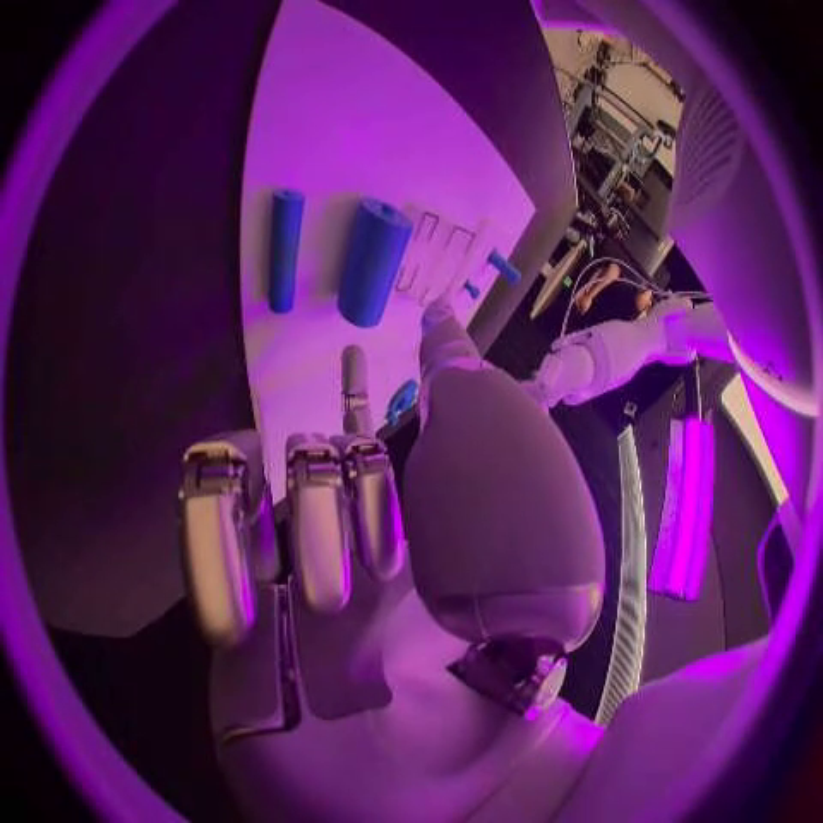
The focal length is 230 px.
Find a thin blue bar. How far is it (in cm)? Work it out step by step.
Pixel: (287, 249)
Edges: (277, 313), (289, 192)
Span in the image = sqrt((289 - 277)^2 + (313 - 192)^2) = 122 px
Real span: about 4.8 cm
Depth = focal length * real span / span in the image = 230 * 4.8 / 122 = 9.0 cm
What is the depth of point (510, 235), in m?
0.283
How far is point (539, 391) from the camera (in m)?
0.387
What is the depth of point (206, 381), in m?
0.108
